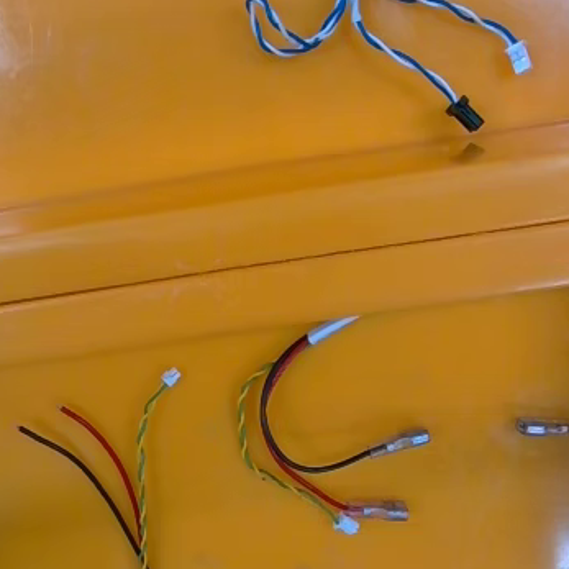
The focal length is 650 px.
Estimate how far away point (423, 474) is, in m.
0.235
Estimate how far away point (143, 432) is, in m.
0.231
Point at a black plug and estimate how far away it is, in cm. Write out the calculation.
Pixel: (461, 110)
Edge pixels: (454, 101), (479, 127)
Size in pixels = √((479 − 454)² + (127 − 101)²) = 36 px
Actual size ≈ 1.0 cm
Distance = focal length × actual size ÷ size in pixels = 650 × 1.0 ÷ 36 = 18.1 cm
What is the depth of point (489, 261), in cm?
14.8
